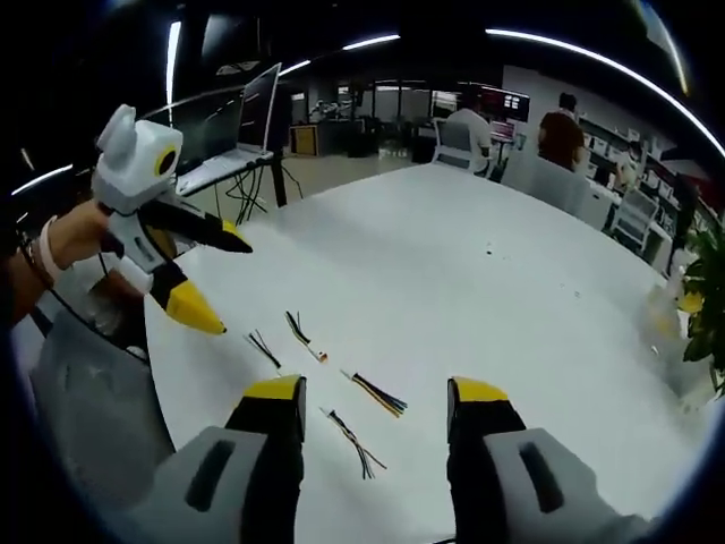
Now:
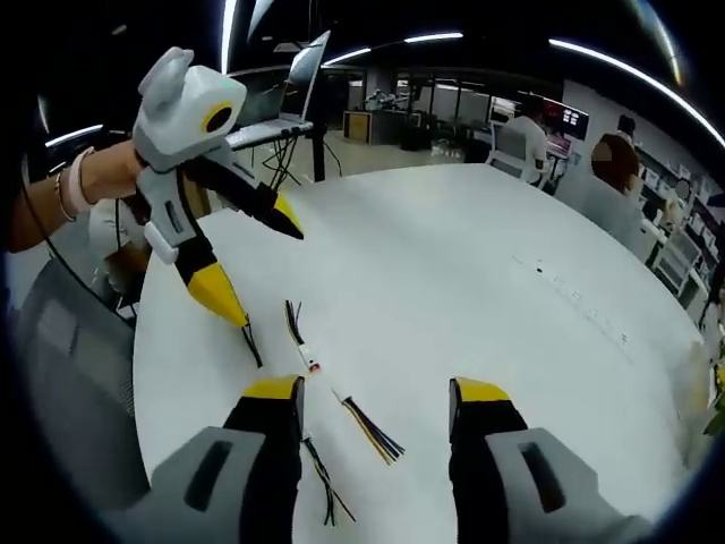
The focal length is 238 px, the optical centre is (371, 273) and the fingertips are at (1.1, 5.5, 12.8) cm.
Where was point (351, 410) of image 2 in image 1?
[360, 383]
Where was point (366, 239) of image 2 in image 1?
[341, 251]
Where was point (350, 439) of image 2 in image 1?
[364, 404]
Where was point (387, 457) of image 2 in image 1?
[396, 412]
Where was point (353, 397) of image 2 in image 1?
[359, 373]
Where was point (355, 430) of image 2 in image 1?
[365, 396]
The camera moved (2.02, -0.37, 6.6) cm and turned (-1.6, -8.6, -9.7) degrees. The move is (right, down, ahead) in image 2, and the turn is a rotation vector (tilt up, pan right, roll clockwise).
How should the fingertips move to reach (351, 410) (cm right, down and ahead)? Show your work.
Match in image 1: (360, 383)
Lens distortion: too large to triangulate
Depth: about 17.3 cm
Right of the camera: about -1.6 cm
Down from the camera: about 11.4 cm
Offset = (right, down, depth) - fingertips = (-1.6, 11.4, 17.3) - (1.1, 5.5, 12.8) = (-2.7, 5.9, 4.5) cm
If I closed now, would that point be between the fingertips? no
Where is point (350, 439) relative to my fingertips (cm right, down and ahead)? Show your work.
Match in image 1: (364, 404)
Lens distortion: too large to triangulate
Depth: about 15.4 cm
Right of the camera: about -1.7 cm
Down from the camera: about 13.1 cm
Offset = (right, down, depth) - fingertips = (-1.7, 13.1, 15.4) - (1.1, 5.5, 12.8) = (-2.8, 7.6, 2.6) cm
If I closed now, would that point be between the fingertips? no
